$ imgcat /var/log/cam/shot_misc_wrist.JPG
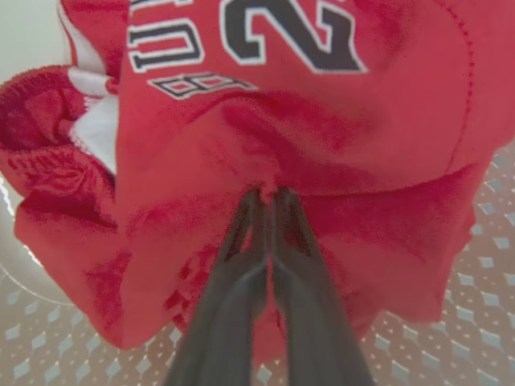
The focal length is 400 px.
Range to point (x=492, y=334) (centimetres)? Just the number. 16.0
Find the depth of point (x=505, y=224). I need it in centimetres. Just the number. 18.9
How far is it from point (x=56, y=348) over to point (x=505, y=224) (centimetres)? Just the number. 21.9
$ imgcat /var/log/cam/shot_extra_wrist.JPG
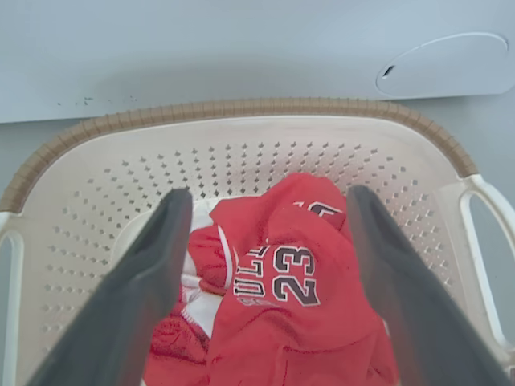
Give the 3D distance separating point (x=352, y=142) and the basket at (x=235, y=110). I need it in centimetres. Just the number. 9.4
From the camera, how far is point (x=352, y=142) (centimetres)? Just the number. 29.6
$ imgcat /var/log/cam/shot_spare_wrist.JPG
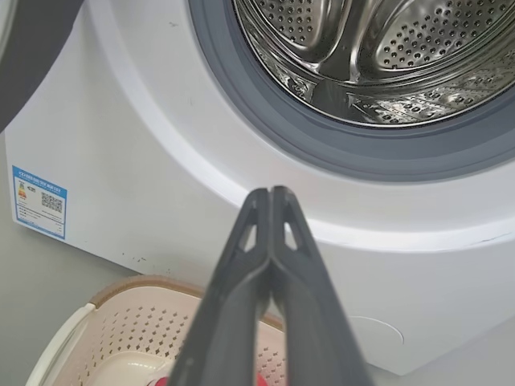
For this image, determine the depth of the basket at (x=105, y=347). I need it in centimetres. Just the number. 47.3
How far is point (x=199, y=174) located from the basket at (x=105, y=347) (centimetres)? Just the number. 23.5
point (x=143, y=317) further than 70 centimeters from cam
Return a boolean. False
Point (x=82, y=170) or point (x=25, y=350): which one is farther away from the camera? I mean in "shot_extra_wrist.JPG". point (x=82, y=170)
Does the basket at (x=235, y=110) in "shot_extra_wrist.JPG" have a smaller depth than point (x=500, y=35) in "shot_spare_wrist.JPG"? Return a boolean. True
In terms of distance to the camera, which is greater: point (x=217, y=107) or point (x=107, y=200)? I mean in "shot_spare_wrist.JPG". point (x=107, y=200)
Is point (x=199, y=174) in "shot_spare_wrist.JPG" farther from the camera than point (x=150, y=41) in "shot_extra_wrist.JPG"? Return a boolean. True
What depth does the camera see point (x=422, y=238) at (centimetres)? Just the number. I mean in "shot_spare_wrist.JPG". 41.6
